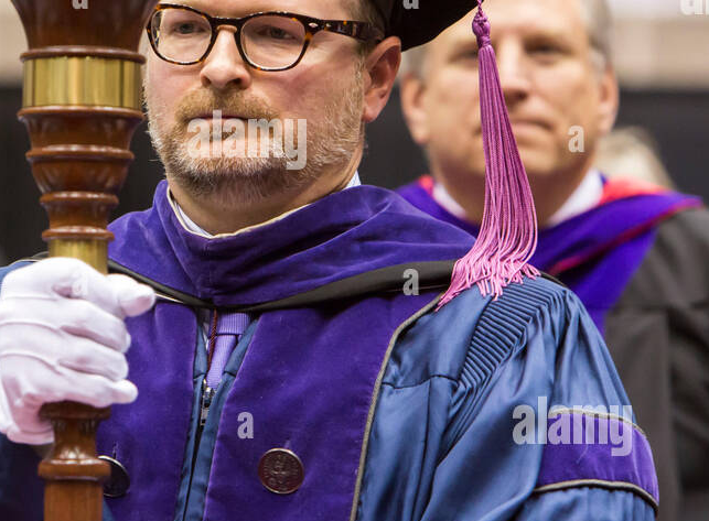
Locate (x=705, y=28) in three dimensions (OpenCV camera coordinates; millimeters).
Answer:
(1791, -1192, 9481)

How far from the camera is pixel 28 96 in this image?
6.32ft

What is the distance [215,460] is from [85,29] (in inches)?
26.0

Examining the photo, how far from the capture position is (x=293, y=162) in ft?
7.95

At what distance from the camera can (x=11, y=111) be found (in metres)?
8.93

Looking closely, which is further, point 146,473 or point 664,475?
point 664,475

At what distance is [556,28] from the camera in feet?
11.7

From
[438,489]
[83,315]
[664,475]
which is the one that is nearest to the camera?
[83,315]

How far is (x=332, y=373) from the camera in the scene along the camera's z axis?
235 cm

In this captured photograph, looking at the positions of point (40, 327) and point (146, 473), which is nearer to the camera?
point (40, 327)

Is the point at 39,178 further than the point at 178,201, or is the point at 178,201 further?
the point at 178,201

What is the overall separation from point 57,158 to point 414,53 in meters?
1.81

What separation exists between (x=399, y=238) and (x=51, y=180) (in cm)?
70

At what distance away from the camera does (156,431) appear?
92.5 inches

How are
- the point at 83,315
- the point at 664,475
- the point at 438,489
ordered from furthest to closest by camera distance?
1. the point at 664,475
2. the point at 438,489
3. the point at 83,315

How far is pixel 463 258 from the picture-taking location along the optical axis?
8.14 feet

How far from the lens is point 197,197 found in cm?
243

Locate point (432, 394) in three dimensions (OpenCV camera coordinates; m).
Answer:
(0.10, 0.17, 2.32)

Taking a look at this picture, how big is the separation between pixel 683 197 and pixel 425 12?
1.55 meters

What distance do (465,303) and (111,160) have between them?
0.67m

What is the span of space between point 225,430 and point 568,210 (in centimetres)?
155

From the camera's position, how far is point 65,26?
74.8 inches

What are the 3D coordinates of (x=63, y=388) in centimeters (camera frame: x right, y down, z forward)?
(-30, 13, 187)
